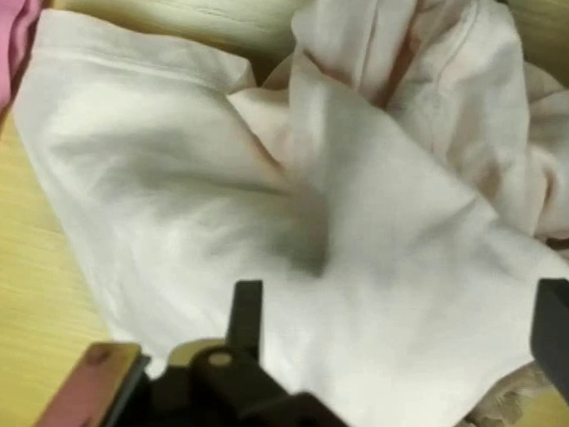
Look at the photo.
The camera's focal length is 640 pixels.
Q: How far back from the lens is the point at x=42, y=17?
A: 10.7 inches
Q: Looking at this photo, is the crumpled pale pink cloth at x=398, y=220 farther from the camera than the point at x=3, y=67?
A: no
Q: The point at x=153, y=83: more than 15 inches from the lens or not?
A: no
Q: How much farther than the point at x=199, y=367 is the point at x=4, y=229 from the camera?
A: 8.5 inches
